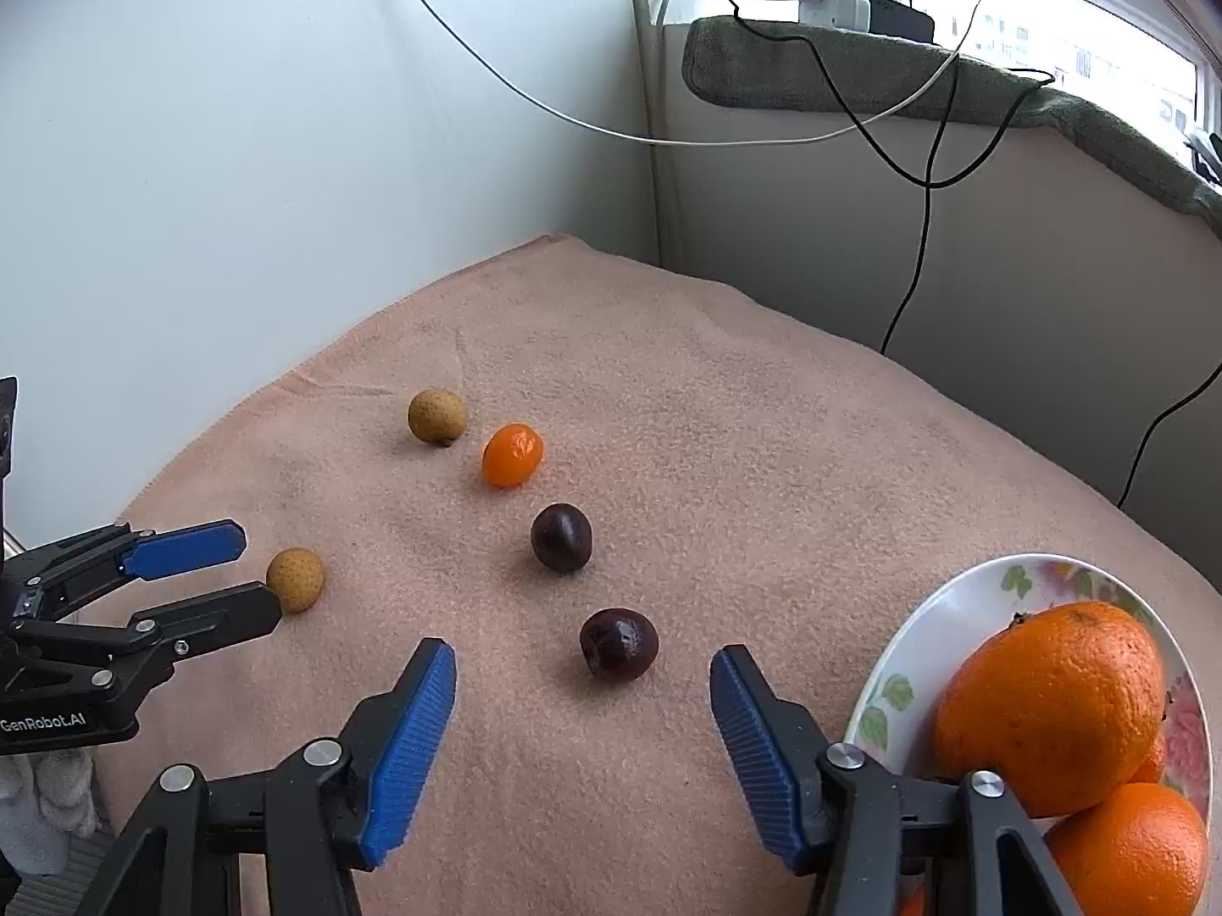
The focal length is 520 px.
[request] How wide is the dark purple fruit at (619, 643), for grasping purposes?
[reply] 0.024 m
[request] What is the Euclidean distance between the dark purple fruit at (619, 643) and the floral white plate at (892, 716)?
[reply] 0.086 m
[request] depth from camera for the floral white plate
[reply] 0.120 m
